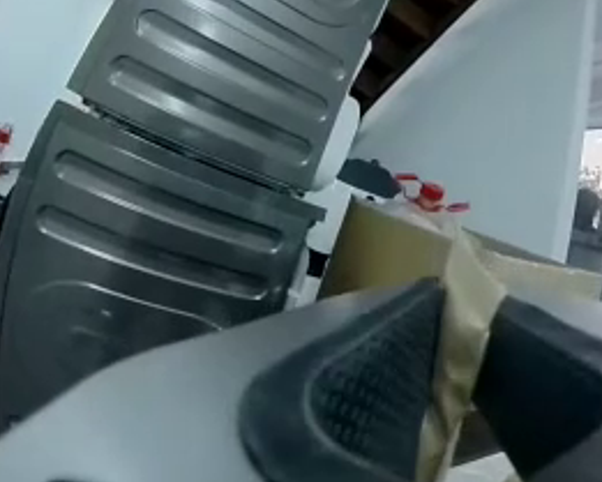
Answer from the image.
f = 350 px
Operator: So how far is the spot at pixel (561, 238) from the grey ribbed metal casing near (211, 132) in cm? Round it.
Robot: 106
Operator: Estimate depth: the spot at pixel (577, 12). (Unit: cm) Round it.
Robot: 88
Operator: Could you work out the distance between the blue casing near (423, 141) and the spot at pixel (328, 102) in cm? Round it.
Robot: Blue casing not found
